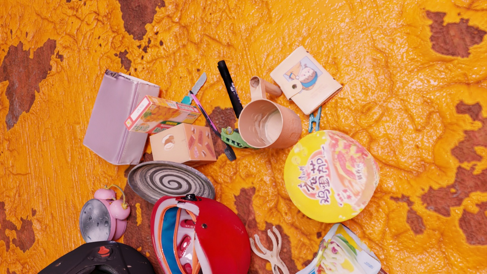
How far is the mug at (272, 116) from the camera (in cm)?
63.1
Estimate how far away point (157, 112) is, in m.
0.707
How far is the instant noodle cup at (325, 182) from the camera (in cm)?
56.5
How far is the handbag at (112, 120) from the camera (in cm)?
82.6
